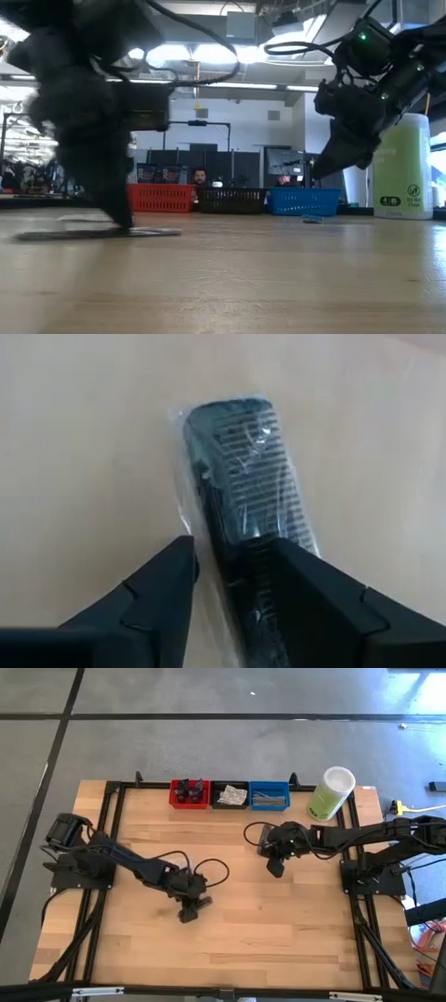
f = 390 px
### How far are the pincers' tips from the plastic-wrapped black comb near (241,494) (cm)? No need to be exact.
2cm

